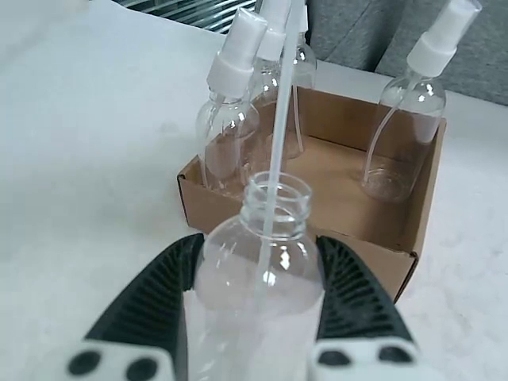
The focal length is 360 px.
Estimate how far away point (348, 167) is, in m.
0.318
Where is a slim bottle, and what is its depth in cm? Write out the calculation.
Position in the image: (225, 281)
Opposite edges: (195, 276), (322, 275)
Size in pixels = √((322 − 195)² + (276 − 275)²) = 127 px
Real size ≈ 4.1 cm
Distance = focal length × real size / size in pixels = 360 × 4.1 / 127 = 11.6 cm
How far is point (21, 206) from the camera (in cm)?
28.5
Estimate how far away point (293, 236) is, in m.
0.118
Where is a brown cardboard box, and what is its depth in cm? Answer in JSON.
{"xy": [383, 232], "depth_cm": 26.5}
